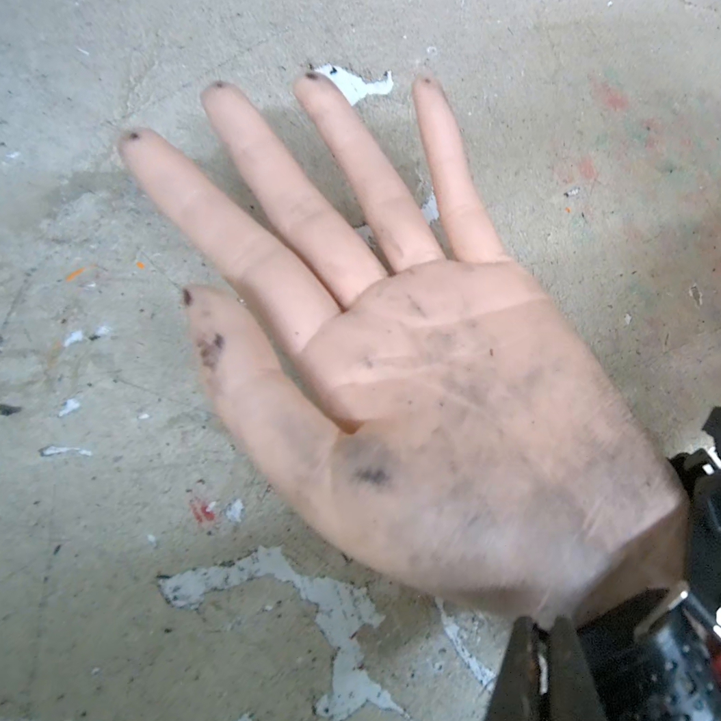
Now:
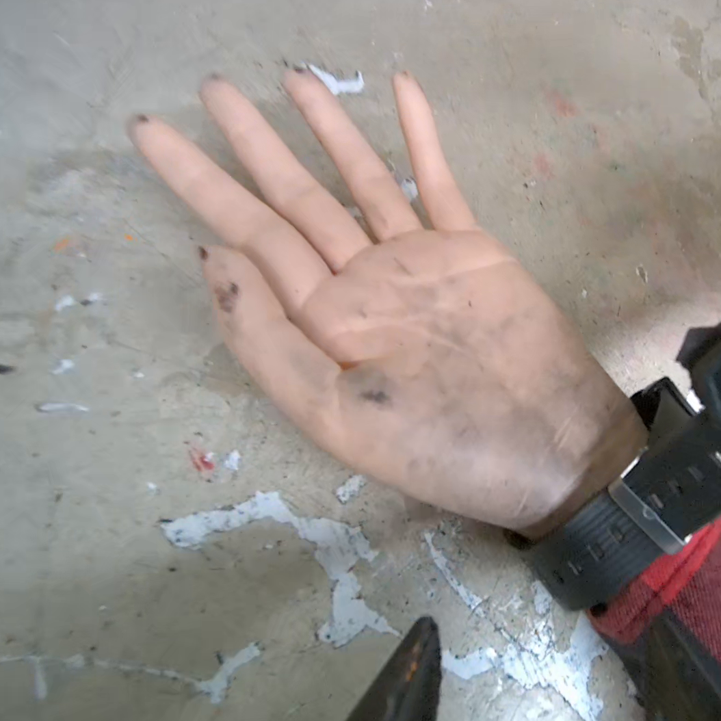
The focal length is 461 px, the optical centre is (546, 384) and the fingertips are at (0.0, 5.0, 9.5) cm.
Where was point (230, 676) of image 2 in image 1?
out of view
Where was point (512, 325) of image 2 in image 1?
[539, 379]
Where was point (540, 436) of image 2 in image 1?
[566, 522]
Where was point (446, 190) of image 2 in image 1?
[469, 214]
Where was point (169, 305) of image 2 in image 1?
[178, 339]
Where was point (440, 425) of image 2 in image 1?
[448, 511]
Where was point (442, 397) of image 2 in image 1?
[453, 475]
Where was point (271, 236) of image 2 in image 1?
[271, 269]
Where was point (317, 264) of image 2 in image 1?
[322, 300]
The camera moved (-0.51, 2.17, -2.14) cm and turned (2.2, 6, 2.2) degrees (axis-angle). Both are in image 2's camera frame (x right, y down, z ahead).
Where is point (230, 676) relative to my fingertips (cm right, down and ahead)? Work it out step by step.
Match in image 1: out of view, so can't triangulate
Estimated depth ≈ 13.1 cm
Right of the camera ≈ -9.0 cm
Down from the camera ≈ 7.8 cm
From the fingertips = (right, down, depth) − fingertips = (-9.0, 7.8, 13.1) − (0.0, 5.0, 9.5) = (-9.0, 2.8, 3.6) cm
Would closing now pinch that exact spot? no
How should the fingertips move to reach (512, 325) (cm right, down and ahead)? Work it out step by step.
Match in image 1: (539, 379)
Lens distortion: small
Corrected for the turn = (539, 379) rotated by (-2.2, -6, -2.2) degrees = (491, 398)
Parallax in y = 398 − 325 = 73 px
Pixels from centre = 398 − 384 = 14 px
Depth = (focal length × move down − pixels from centre × move ahead) ÷ parallax = (461 × 2.17 − 14 × (-2.14)) ÷ 73 = (1000.37 − (-29.96)) ÷ 73 = 1030.33 ÷ 73 = 14.1 cm
Right of the camera = (x − centre x) × depth ÷ focal length = (512 − 546) × 14.1 ÷ 461 = -1.0 cm
Down from the camera = (y − centre y) × depth ÷ focal length = (325 − 384) × 14.1 ÷ 461 = -1.8 cm
From the fingertips = (right, down, depth) − fingertips = (-1.0, -1.8, 14.1) − (0.0, 5.0, 9.5) = (-1.0, -6.8, 4.6) cm
Would closing now pinch that exact spot? no
